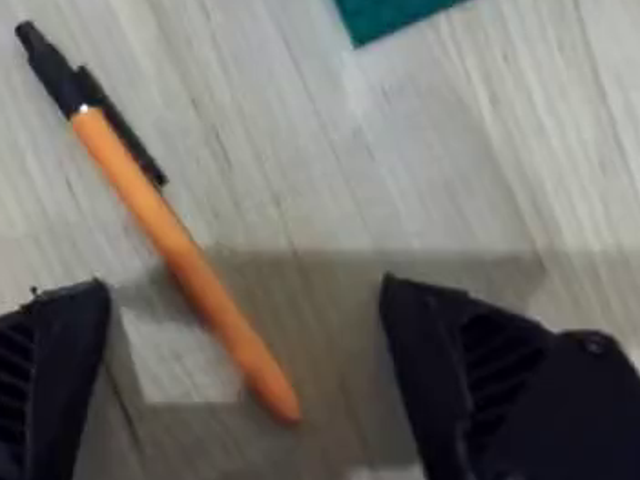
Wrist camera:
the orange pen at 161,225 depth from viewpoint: 19.9cm
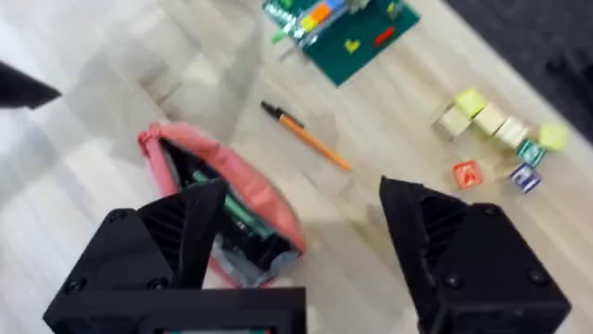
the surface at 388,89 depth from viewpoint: 46.2cm
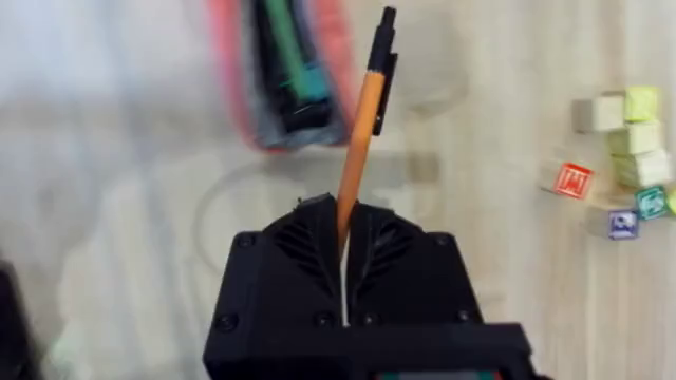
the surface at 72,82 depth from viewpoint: 33.8cm
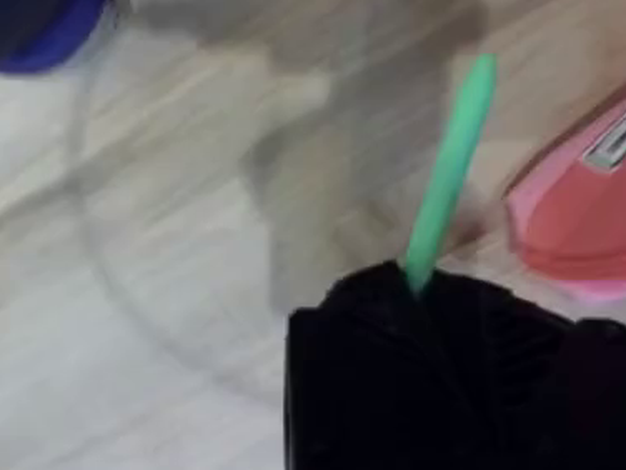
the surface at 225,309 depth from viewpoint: 34.0cm
